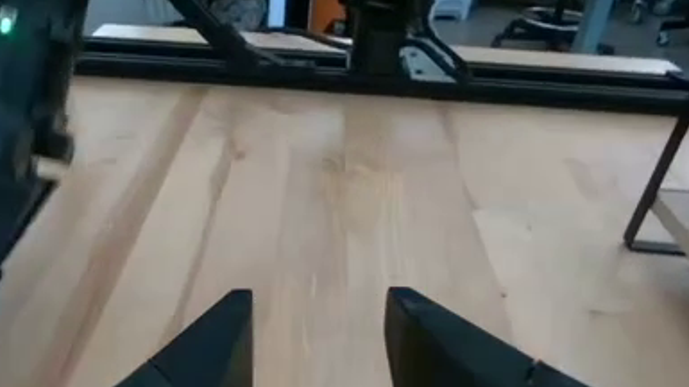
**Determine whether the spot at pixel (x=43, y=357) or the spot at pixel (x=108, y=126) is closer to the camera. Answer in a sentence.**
It's the spot at pixel (x=43, y=357).

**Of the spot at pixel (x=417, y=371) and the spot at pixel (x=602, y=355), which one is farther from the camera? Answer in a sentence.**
The spot at pixel (x=602, y=355) is further away.

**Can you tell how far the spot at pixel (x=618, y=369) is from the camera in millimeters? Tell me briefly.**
321 millimeters or so.

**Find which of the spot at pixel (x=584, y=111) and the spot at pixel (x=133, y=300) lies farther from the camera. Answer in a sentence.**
The farther one is the spot at pixel (x=584, y=111).

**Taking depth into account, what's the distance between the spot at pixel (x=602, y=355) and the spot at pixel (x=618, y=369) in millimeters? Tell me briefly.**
Somewhere around 10 millimeters.

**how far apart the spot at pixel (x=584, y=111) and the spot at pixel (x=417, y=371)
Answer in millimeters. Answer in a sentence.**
That's roughly 581 millimeters.

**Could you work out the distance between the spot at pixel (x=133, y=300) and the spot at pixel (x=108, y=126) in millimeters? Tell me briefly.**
231 millimeters or so.

